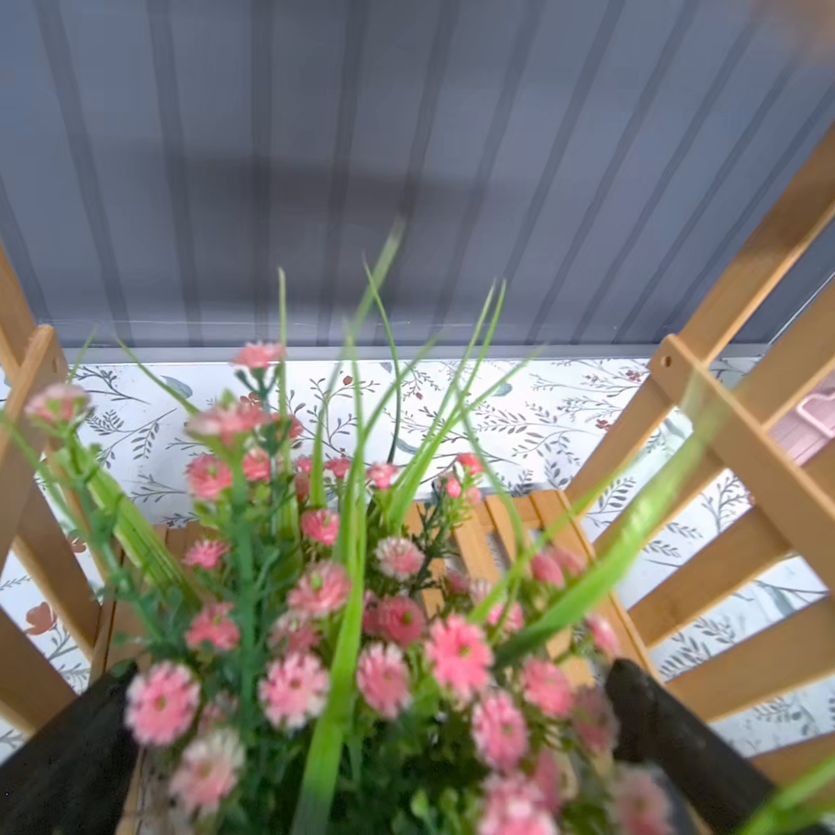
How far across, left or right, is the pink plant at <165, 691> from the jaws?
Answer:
35 mm to the left.
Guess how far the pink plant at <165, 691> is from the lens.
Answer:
Approx. 79 mm.
